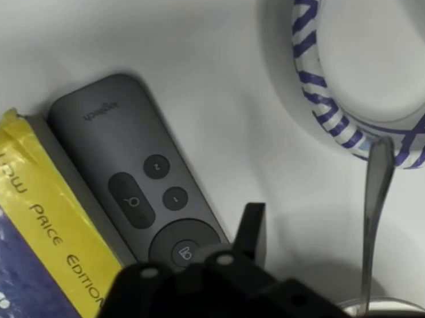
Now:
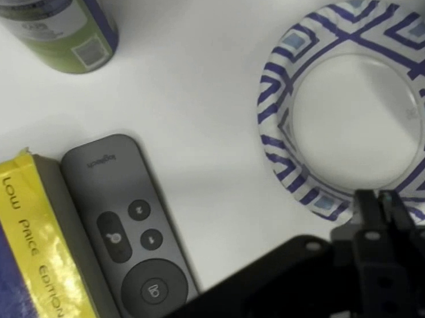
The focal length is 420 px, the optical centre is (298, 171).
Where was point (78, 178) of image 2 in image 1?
[75, 135]
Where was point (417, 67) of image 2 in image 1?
out of view
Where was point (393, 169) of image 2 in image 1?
[419, 95]
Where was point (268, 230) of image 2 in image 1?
[296, 173]
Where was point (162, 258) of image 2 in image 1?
[190, 218]
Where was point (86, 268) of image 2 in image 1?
[115, 245]
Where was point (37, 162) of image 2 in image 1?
[34, 128]
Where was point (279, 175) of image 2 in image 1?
[320, 118]
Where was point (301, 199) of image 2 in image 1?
[344, 143]
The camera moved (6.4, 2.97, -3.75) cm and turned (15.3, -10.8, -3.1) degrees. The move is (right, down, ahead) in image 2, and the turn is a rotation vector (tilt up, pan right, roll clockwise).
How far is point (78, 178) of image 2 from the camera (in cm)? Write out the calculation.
Match in image 1: (75, 135)
Lens distortion: small
Corrected for the turn = (75, 135) rotated by (-15.3, 10.8, 3.1) degrees = (166, 238)
Parallax in x = 166 − 78 = 88 px
Pixels from centre = 166 − 298 = -132 px
Depth = (focal length × move right − pixels from centre × move ahead) / parallax = (420 × 6.4 − (-132) × (-3.75)) / 88 = (2688 − 495) / 88 = 2193 / 88 = 24.9 cm
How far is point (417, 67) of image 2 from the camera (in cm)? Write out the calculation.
Match in image 1: out of view, so can't triangulate
Depth ≈ 29.7 cm
